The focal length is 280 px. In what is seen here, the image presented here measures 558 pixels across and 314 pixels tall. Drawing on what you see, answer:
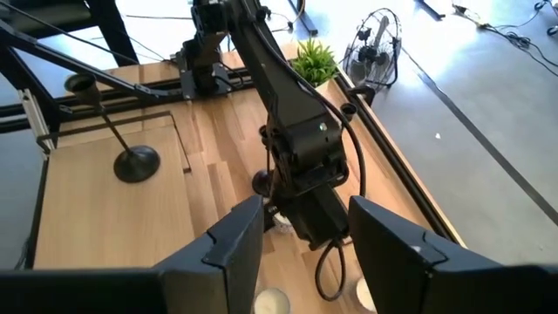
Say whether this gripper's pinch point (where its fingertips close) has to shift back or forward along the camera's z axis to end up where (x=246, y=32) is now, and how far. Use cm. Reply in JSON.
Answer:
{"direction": "forward", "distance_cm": 24.0}

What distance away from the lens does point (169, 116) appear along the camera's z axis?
1.622ft

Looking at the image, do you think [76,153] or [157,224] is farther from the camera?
[76,153]

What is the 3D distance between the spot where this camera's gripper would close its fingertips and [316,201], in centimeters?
23.6

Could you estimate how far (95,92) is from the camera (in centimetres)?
32.1

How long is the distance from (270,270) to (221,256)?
48.9cm

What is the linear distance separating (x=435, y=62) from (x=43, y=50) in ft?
8.68

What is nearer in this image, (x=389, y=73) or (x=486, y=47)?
(x=389, y=73)

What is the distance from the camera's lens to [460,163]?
178.5cm

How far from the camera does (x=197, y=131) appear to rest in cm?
69.9

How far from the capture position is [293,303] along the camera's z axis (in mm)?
485

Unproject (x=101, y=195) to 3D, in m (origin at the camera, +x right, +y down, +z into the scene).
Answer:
(-0.274, 0.059, 0.418)

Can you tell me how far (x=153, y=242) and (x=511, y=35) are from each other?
3577 millimetres

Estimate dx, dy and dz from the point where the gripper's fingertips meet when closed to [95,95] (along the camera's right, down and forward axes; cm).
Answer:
(-23.0, -8.9, 21.4)

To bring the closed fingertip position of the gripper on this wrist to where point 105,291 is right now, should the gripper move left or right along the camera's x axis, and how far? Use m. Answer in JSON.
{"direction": "left", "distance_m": 0.032}

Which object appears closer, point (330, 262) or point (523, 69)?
point (330, 262)

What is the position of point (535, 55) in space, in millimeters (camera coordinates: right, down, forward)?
(2304, -928, 2561)

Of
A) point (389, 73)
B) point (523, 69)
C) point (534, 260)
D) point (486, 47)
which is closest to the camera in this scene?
point (534, 260)

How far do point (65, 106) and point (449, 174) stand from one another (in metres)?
1.89

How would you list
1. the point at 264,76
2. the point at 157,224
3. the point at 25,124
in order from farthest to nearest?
the point at 25,124
the point at 157,224
the point at 264,76

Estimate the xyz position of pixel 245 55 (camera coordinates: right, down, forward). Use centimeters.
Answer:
(-4.9, -12.7, 35.3)

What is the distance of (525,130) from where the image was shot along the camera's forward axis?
199.8 cm

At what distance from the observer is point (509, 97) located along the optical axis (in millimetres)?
2197

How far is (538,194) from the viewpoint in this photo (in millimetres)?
1685

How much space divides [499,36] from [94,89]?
11.542 ft

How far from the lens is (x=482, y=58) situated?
8.187ft

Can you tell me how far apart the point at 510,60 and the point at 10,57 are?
327.3cm
